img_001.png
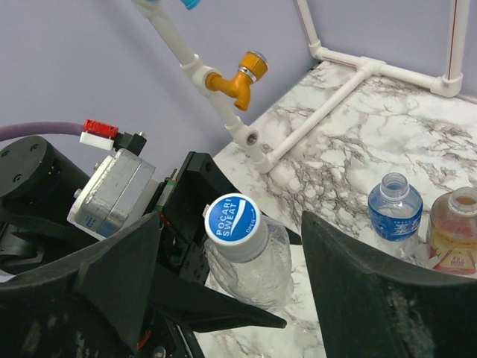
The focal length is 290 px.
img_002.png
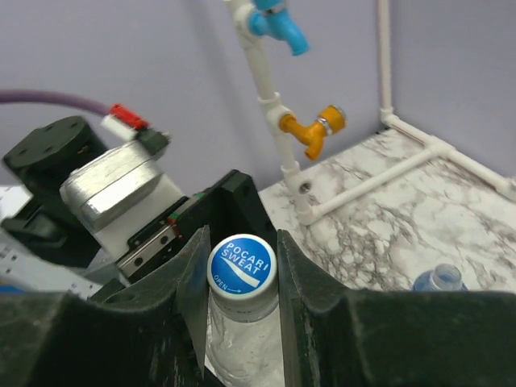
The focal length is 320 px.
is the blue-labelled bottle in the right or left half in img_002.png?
right
